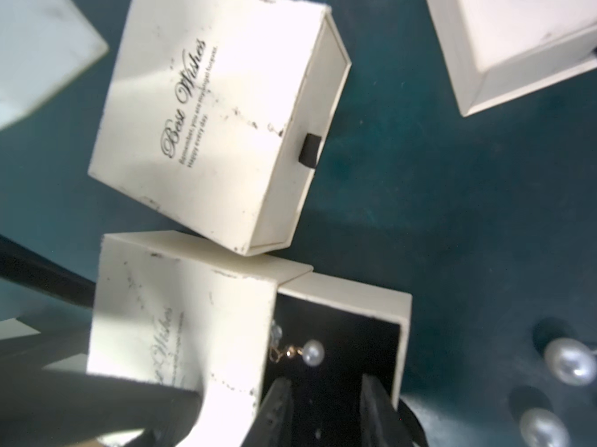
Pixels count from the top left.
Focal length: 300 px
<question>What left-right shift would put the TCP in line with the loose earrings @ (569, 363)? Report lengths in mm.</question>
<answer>Right: 83 millimeters</answer>
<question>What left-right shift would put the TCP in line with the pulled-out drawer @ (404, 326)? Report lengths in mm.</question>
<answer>Right: 26 millimeters</answer>
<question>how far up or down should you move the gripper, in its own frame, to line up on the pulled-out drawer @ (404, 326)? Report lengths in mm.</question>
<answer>Up: 23 millimeters</answer>
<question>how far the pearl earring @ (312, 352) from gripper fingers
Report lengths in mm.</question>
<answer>14 millimeters</answer>
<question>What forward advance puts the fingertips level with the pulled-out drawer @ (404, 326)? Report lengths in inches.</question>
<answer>0.2 inches</answer>
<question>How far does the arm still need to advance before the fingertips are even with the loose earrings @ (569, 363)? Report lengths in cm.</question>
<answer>0.7 centimeters</answer>
